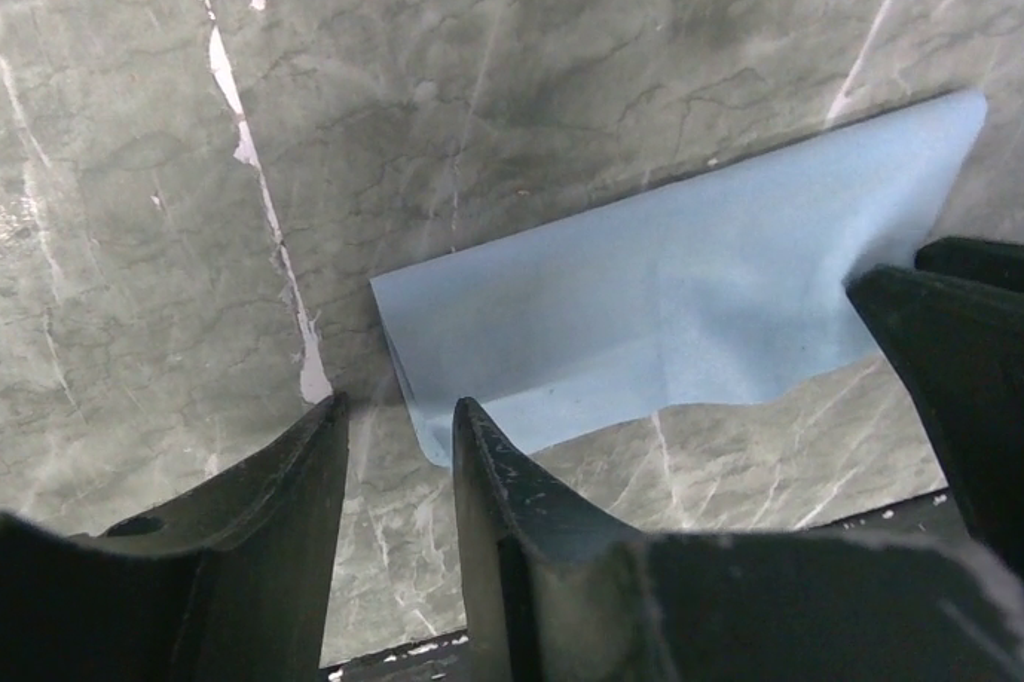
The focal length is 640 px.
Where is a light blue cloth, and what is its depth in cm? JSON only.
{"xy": [660, 302], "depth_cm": 15.3}
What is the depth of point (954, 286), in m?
0.136
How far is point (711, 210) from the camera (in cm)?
14.1
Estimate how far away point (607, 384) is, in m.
0.164
